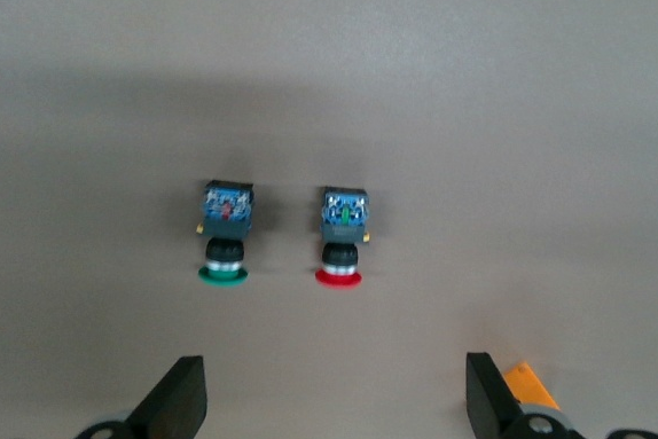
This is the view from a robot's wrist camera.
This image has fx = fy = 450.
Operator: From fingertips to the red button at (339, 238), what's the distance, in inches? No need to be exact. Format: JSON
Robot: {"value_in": 7}
